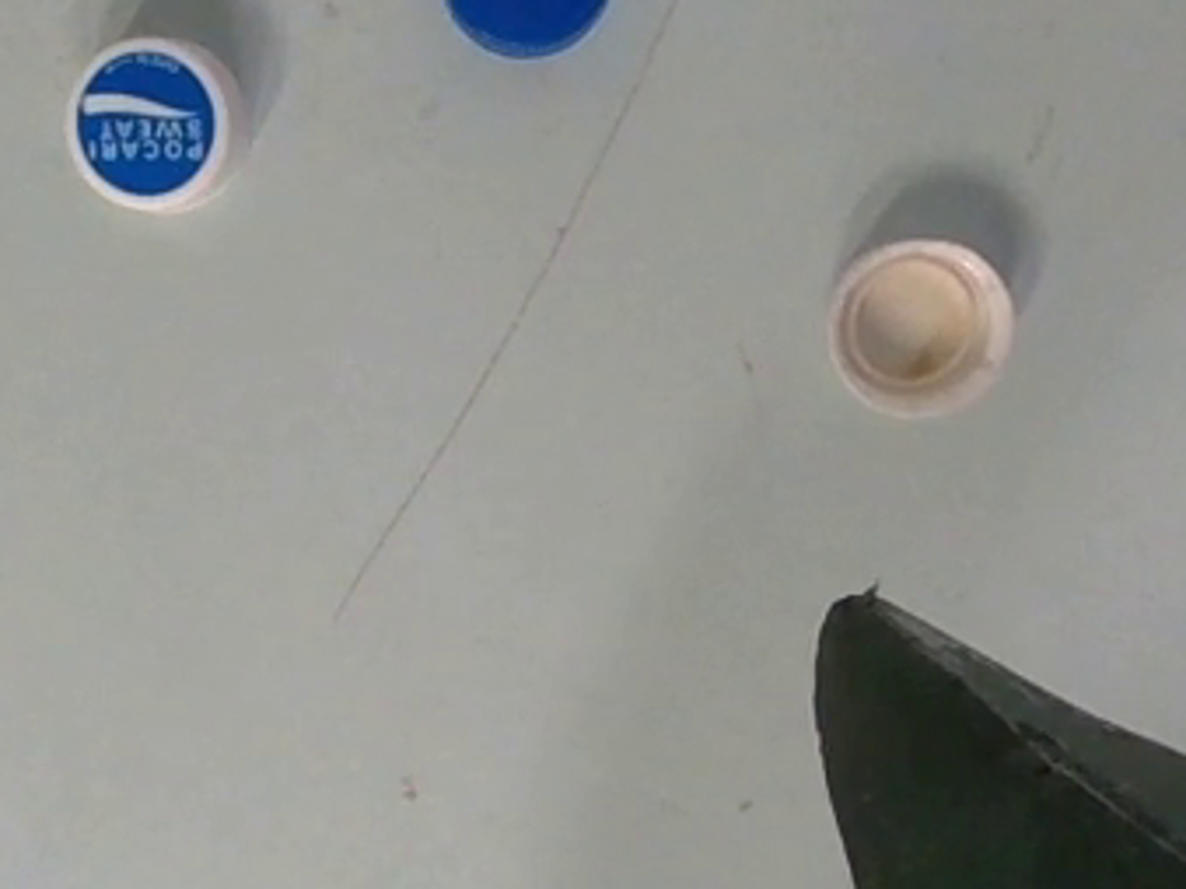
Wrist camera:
is the white bottle cap seen at 925,299 too wide for a gripper opening of 2 cm? Answer in JSON.
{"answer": true}
Determine whether the white bottle cap seen at 925,299 must move left or right to become horizontally centred in the image. Answer in JSON.
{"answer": "left"}
